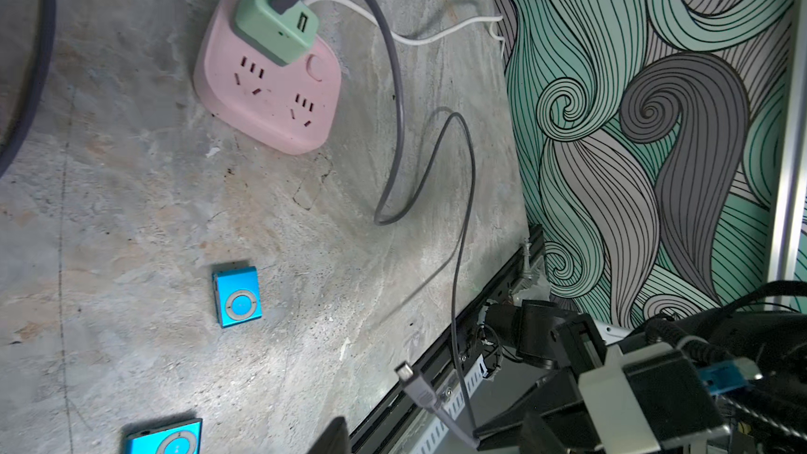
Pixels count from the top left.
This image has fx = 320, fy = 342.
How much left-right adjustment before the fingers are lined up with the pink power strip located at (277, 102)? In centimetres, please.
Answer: 12.4 centimetres left.
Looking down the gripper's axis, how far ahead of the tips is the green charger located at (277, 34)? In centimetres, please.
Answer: Something like 18.9 centimetres.
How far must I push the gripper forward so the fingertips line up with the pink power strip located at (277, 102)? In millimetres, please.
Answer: Something like 207 millimetres.
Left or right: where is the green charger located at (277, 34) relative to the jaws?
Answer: Left for the green charger located at (277, 34).
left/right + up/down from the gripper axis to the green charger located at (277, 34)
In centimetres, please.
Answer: Move 10.7 centimetres left and 11.3 centimetres up.
